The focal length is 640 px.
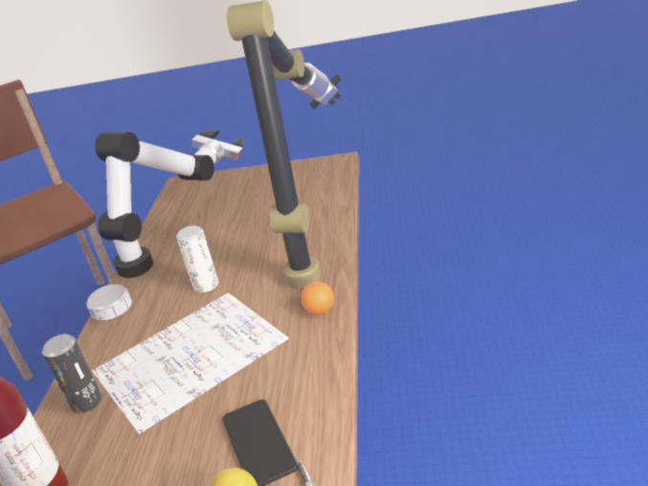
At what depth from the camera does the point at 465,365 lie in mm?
1844

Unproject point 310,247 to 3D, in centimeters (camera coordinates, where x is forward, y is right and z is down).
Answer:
(137.0, -3.0, 0.9)

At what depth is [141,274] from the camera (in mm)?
1382

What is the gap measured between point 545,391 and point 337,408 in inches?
37.53

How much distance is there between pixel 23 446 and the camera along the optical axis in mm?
833

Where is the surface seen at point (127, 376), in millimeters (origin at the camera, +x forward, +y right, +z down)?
(1105, -345, 235)

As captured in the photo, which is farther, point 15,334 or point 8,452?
point 15,334

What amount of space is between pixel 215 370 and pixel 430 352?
97.7cm

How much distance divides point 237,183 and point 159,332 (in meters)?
0.607

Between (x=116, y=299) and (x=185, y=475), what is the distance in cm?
47.0

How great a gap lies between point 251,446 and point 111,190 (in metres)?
0.668

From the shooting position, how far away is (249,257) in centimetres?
137.4

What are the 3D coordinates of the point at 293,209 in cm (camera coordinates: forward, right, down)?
(117.0, -5.6, -6.1)

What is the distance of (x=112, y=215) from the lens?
1331mm

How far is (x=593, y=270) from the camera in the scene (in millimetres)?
2118

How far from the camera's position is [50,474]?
2.885 ft

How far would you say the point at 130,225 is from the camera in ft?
4.391

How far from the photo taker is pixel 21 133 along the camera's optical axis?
85.81 inches

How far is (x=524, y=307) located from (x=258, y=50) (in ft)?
4.367
